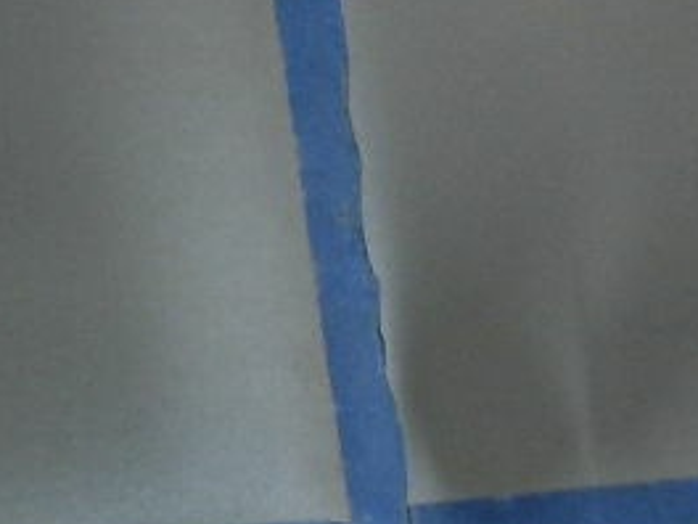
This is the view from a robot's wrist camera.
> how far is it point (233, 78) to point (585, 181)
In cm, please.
5.6
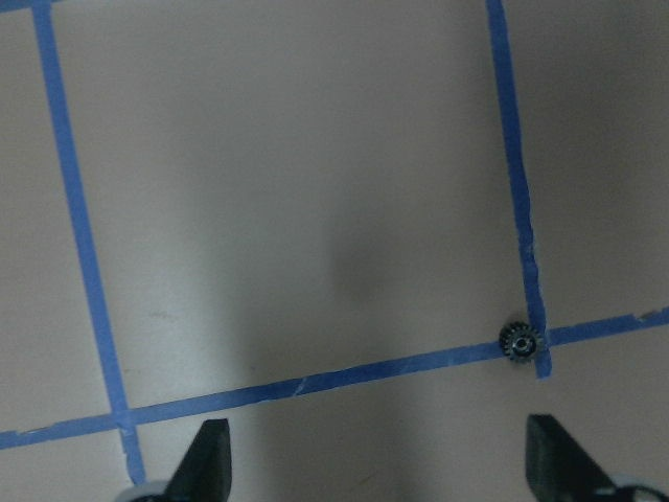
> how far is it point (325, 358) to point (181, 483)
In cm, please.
17.2
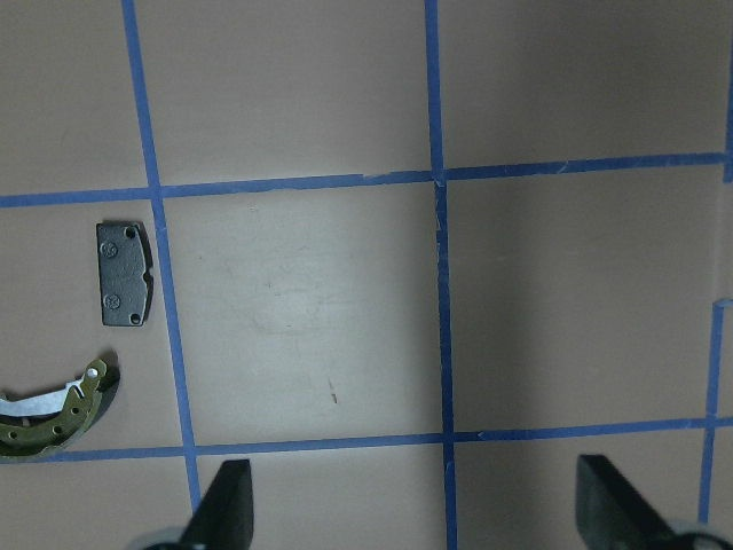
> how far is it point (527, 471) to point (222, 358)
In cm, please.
30.2
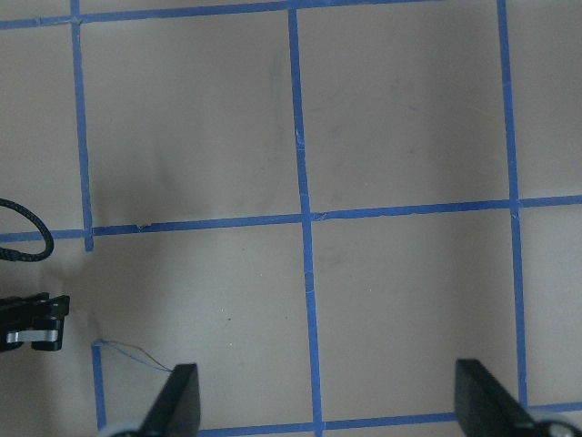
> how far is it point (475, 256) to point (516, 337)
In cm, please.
10.6
